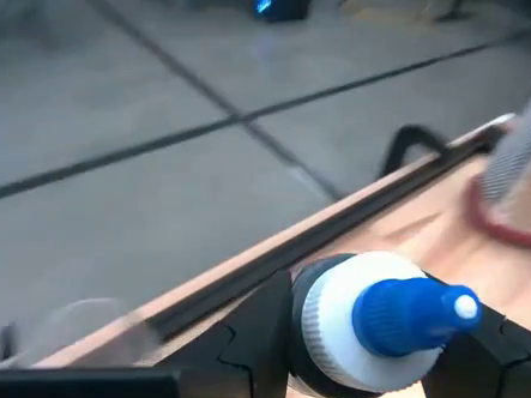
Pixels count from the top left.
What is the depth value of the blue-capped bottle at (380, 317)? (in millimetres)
69 mm
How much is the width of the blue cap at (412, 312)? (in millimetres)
12 mm
